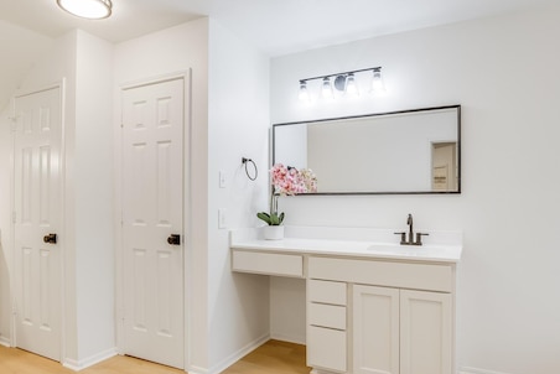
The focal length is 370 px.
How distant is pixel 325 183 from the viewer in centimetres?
296

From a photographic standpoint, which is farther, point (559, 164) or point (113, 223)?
point (113, 223)

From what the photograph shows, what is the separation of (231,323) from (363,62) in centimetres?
222

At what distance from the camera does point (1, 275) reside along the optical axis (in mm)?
3164

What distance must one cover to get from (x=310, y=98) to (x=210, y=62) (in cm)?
88

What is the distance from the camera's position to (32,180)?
2953 mm

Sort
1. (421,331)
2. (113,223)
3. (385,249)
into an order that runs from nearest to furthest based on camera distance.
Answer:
(421,331), (385,249), (113,223)

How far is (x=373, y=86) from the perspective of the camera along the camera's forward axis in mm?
2750

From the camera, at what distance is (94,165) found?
2802 millimetres

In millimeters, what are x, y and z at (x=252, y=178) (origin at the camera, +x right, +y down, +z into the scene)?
(-218, -59, 2976)

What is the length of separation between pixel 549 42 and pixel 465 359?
2153mm

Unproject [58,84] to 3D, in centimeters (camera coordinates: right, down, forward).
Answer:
(-161, -74, 282)

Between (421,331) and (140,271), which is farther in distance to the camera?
(140,271)

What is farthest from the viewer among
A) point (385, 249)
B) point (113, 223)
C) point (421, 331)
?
point (113, 223)

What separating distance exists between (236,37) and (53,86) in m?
1.39

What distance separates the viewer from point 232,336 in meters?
2.70

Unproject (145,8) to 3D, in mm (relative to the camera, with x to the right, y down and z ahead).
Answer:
(-853, -1139, 2457)

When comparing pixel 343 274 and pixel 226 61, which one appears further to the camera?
pixel 226 61

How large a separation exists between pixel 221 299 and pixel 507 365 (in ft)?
6.48

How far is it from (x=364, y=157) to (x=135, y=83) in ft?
5.93

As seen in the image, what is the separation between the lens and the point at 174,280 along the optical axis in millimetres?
2605

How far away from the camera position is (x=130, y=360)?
2.73m

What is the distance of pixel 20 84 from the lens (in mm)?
3097
